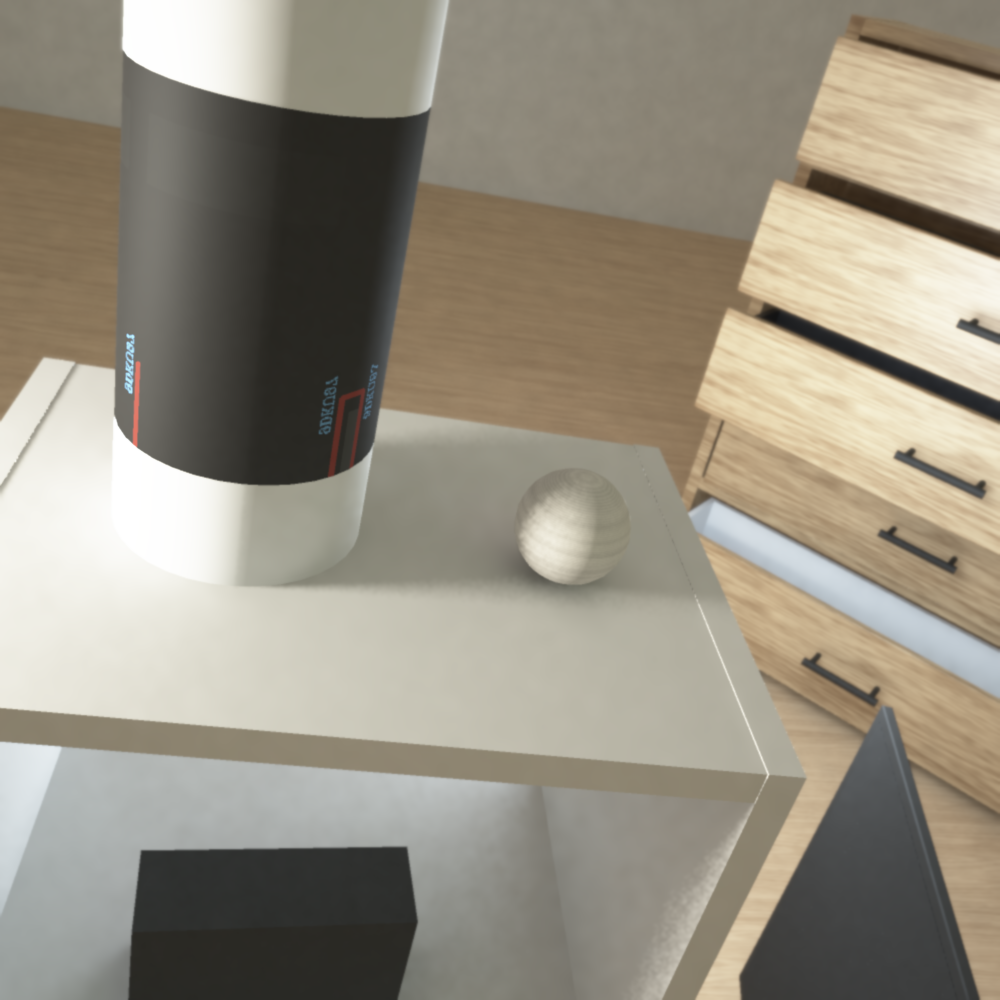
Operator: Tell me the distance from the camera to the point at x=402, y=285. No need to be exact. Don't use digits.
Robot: Two hundred forty-three centimetres
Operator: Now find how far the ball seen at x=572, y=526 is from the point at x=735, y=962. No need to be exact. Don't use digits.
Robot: Eighty-three centimetres
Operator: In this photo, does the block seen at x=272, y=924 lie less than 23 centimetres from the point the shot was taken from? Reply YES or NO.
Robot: NO
